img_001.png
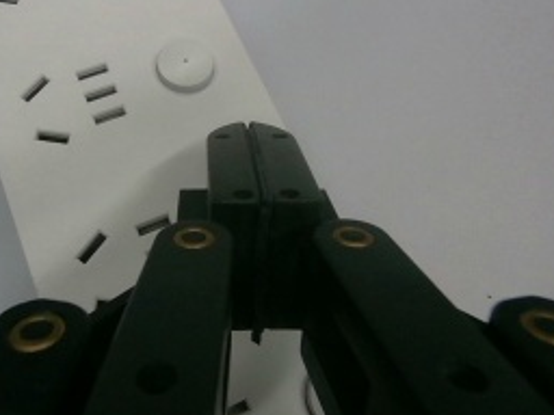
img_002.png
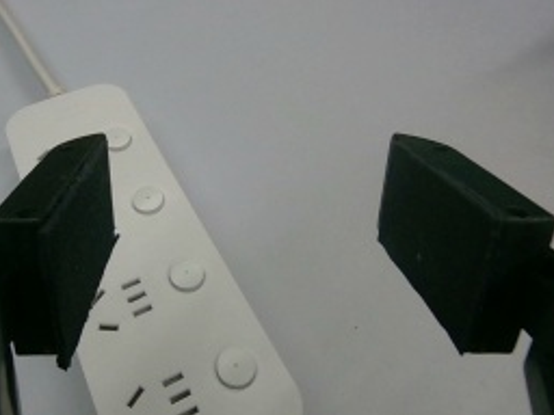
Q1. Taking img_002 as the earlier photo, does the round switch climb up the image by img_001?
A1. yes

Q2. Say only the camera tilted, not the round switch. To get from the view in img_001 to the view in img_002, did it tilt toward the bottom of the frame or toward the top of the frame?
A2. toward the top of the frame

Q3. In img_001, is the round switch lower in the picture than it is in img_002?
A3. no

